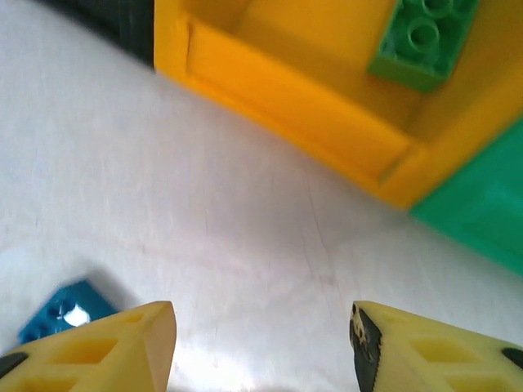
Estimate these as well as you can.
(1) Where's the blue brick at (x=75, y=300) relative to the claw, left or right?
Solution: left
(2) From the fingertips, how far forward (along the gripper axis) is the blue brick at (x=75, y=300)? Use millimeters.
Solution: approx. 45 mm
